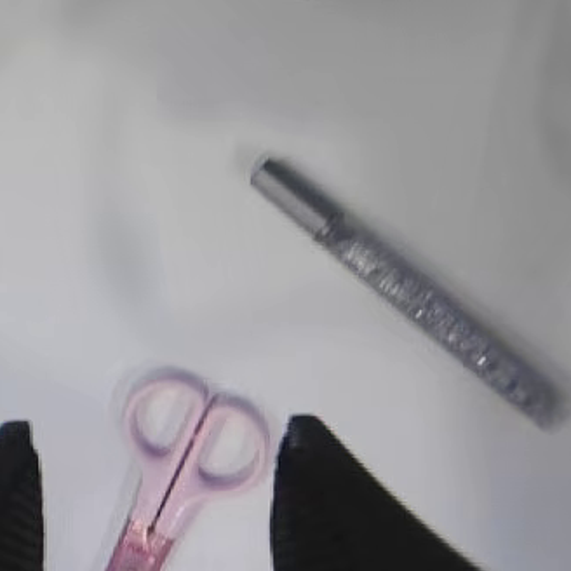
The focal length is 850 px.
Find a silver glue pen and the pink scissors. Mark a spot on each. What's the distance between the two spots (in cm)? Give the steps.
Silver glue pen: at (404, 295), depth: about 29.0 cm
Pink scissors: at (166, 531), depth: about 30.9 cm
Difference in the image plane: about 11.8 cm
Depth difference = 30.9 - 29.0 = 1.9 cm
Total distance = sqrt(difference in the image plane^2 + depth difference^2) = sqrt(11.8^2 + 1.9^2) = 12.0 cm
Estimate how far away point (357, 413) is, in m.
0.300
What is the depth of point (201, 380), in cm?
30.9
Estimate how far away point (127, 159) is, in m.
0.310
